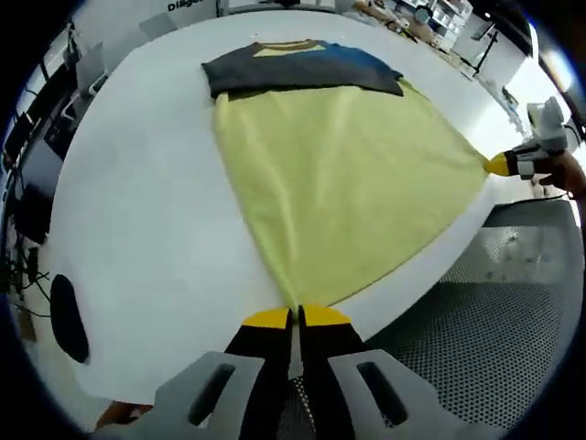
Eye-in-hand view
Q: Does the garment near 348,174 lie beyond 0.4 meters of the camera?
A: Nope.
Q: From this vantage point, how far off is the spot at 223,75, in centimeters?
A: About 20.4 centimeters.
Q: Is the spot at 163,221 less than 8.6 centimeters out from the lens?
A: Nope.
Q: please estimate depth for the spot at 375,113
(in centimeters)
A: About 20.6 centimeters.
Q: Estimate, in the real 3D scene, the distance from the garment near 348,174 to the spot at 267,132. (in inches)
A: About 3.4 inches.
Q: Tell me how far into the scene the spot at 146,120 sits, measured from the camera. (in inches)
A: About 7.0 inches.
